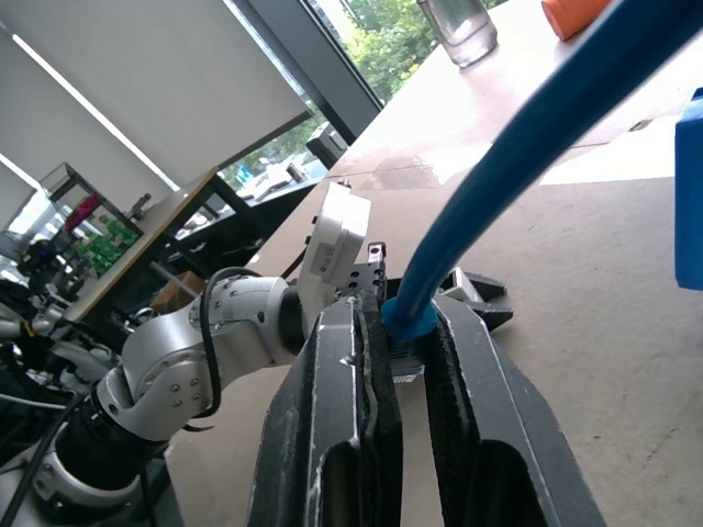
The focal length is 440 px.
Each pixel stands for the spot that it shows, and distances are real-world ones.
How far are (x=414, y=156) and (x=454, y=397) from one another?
450 mm

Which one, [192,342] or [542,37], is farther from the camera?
[542,37]

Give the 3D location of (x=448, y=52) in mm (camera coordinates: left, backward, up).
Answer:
(-147, -606, 299)

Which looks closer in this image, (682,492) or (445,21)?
(682,492)

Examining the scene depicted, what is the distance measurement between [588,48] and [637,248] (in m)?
0.224

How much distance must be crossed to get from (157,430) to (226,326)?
8.1cm

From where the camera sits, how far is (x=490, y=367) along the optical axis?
0.068 m

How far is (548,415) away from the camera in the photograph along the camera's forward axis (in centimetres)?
6.2

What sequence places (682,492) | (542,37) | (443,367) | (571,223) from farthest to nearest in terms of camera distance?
(542,37) → (571,223) → (682,492) → (443,367)

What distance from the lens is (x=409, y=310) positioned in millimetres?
76

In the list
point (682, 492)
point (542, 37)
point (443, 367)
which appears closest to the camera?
point (443, 367)

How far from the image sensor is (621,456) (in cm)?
16.6

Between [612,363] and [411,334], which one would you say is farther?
[612,363]

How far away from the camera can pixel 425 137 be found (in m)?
0.503

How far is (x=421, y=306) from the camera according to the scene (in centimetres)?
7.5

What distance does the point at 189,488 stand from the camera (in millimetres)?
327

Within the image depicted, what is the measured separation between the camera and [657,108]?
0.276 m

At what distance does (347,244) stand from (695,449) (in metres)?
0.167

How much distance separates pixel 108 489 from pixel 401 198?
340 millimetres

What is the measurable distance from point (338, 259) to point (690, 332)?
0.535 ft

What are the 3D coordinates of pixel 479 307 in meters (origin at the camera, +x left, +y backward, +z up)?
(-0.074, -0.238, -0.025)

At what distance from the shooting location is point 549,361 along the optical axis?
213mm

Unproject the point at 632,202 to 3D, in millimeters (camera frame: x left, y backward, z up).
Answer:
(-163, -242, 34)
